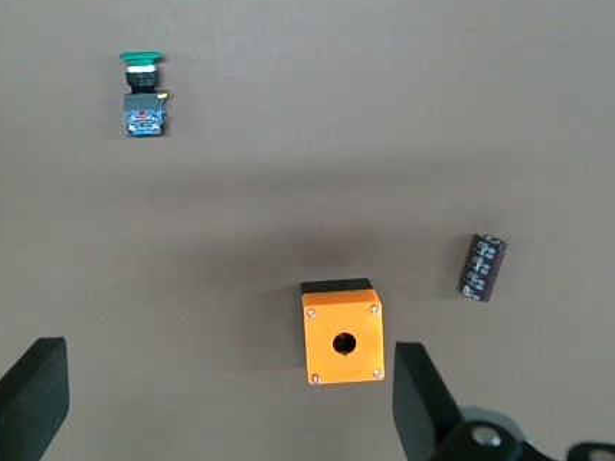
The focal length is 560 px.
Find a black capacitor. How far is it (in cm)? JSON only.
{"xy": [484, 267], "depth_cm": 55.0}
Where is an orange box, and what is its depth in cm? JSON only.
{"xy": [342, 334], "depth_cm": 53.1}
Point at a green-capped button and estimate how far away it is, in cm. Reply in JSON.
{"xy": [143, 94], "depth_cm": 51.9}
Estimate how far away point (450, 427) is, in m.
0.11
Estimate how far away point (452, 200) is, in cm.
56.4
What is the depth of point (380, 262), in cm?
57.3
